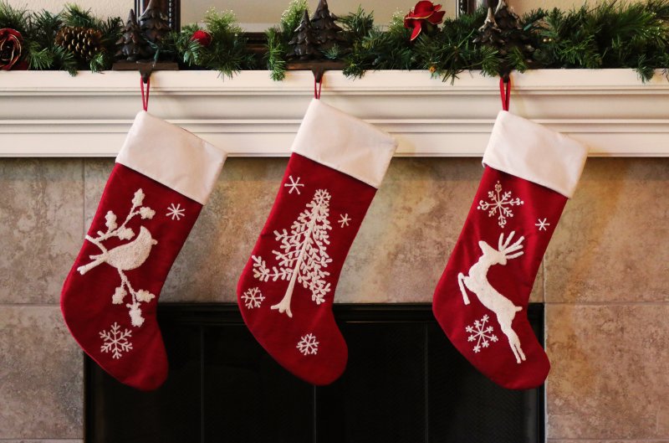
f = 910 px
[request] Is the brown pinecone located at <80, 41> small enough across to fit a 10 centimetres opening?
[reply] Yes.
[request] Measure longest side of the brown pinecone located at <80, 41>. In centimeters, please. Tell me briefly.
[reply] Looks like 8 centimetres.
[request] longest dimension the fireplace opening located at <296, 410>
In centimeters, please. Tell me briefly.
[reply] 82 centimetres end to end.
